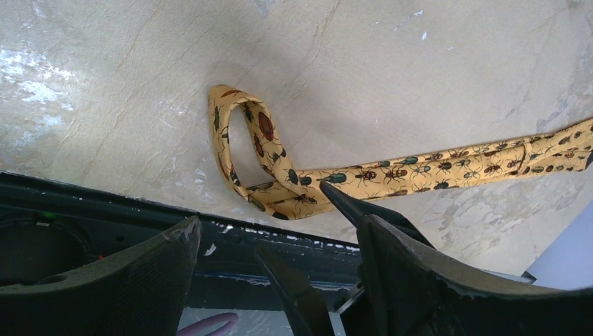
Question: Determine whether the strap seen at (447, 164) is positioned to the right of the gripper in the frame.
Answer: Yep

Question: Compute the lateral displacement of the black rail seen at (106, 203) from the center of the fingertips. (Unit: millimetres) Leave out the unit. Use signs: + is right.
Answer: -145

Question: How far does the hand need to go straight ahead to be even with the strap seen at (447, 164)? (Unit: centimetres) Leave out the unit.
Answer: 16.6

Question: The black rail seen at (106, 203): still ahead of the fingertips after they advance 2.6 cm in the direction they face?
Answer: Yep

